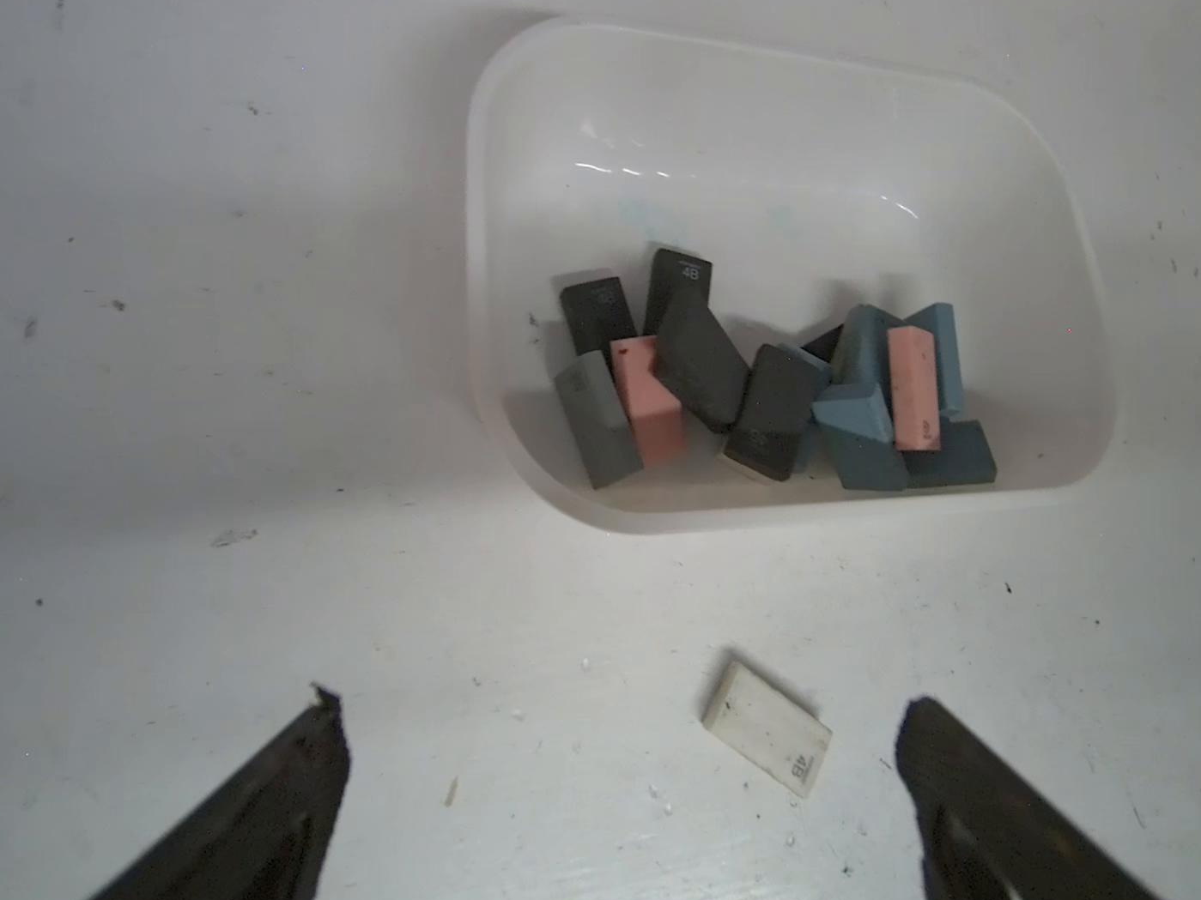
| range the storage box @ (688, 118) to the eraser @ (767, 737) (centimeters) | 23 |
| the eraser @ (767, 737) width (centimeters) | 3 |
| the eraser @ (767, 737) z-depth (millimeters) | 212 |
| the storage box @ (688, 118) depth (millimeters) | 237 |
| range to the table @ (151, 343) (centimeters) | 20 |
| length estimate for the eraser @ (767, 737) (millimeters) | 48 |
